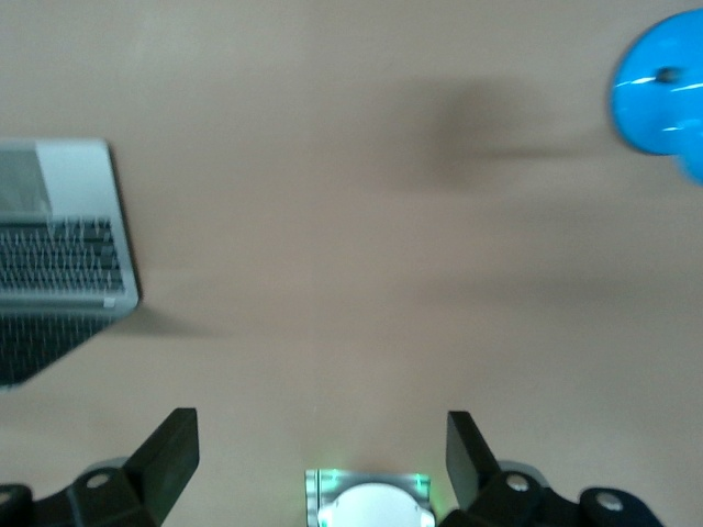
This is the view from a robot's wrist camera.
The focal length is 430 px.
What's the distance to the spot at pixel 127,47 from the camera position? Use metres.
0.459
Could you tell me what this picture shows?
A plain beige surface with part of an open laptop on the left, a glossy rounded object at the upper right, and dark gripper fingers on either side of a glowing white domed part along the bottom edge.
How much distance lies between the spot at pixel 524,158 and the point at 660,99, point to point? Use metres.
0.144
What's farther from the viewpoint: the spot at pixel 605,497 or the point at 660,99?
point at 660,99
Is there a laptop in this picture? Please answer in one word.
Yes
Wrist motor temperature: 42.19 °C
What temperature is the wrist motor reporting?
The wrist motor is reporting 42.19 °C.
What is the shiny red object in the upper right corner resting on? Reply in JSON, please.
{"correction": "The shiny object in the upper right corner is blue, not red.", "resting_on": "a plain beige surface"}
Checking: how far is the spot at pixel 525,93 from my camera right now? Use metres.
0.458
